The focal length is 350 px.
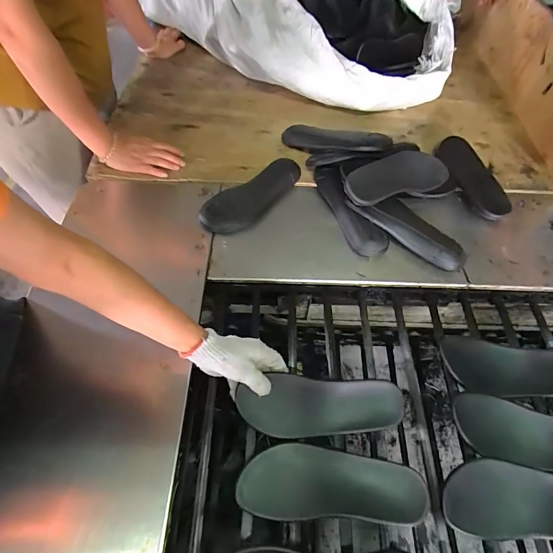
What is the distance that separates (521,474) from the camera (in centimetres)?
47.5

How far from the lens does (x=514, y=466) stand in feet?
1.58

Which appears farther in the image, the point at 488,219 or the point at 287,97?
the point at 287,97

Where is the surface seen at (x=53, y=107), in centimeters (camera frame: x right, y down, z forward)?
(-42.0, -31.9, 65.2)

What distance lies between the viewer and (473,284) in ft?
2.05

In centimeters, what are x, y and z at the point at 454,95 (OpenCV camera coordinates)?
(52.1, -52.8, 101.1)

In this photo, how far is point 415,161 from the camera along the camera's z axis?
674 millimetres

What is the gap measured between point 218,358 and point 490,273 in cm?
51.4

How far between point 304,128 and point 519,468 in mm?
746

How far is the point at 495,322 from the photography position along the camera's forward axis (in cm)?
86.7

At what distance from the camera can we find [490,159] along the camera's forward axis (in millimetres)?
816

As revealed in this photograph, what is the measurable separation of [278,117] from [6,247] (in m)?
0.71

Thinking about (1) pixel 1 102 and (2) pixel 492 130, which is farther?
(2) pixel 492 130

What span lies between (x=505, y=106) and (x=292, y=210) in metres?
0.81

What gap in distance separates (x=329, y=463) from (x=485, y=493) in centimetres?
21.4

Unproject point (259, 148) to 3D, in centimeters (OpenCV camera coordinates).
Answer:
(-4.0, -30.5, 82.2)

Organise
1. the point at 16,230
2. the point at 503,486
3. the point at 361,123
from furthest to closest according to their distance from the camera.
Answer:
the point at 361,123 → the point at 503,486 → the point at 16,230

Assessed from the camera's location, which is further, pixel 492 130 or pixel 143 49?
pixel 143 49

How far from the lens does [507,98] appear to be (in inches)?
39.95

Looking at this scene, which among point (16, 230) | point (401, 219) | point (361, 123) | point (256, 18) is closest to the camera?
point (16, 230)

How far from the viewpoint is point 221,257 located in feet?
2.12

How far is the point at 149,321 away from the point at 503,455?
0.52 metres

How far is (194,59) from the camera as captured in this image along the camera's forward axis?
1027 millimetres
